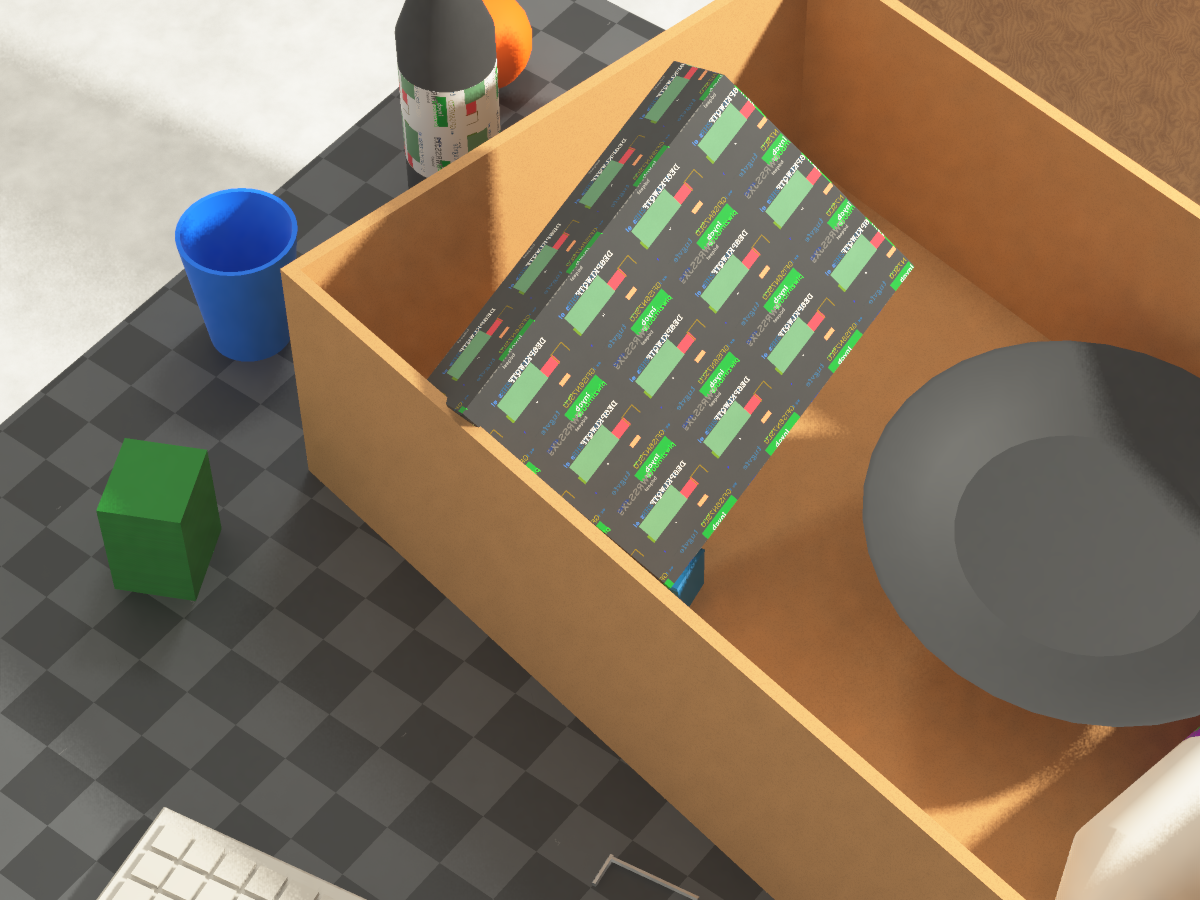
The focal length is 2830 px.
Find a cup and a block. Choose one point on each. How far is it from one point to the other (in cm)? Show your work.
Cup: at (239, 246), depth ~ 170.5 cm
Block: at (159, 519), depth ~ 153.9 cm
Offset across the image ~ 16.2 cm
Depth offset = 170.5 - 153.9 = 16.6 cm
Total distance = sqrt(offset across the image**2 + depth offset**2) = sqrt(16.2**2 + 16.6**2) = 23.2 cm
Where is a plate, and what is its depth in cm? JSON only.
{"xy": [1049, 529], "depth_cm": 152.4}
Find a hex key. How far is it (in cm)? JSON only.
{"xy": [641, 873], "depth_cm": 147.1}
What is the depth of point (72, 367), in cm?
170.6
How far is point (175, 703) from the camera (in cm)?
154.7
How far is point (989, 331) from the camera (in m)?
1.712
